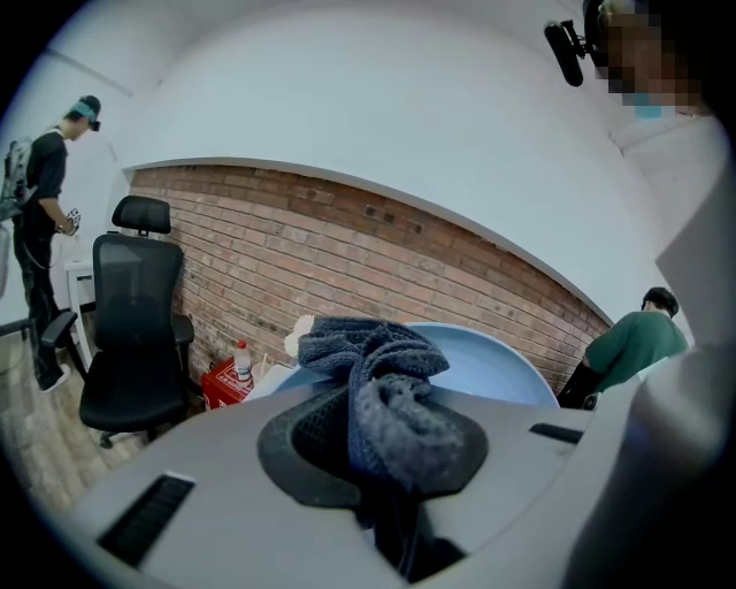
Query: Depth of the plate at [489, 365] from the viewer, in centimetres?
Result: 12.2
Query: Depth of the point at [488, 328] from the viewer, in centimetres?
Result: 69.4
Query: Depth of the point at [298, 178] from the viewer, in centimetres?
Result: 63.2
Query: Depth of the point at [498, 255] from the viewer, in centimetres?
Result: 64.9
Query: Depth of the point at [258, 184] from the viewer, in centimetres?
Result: 64.0
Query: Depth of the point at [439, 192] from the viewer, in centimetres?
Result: 48.0
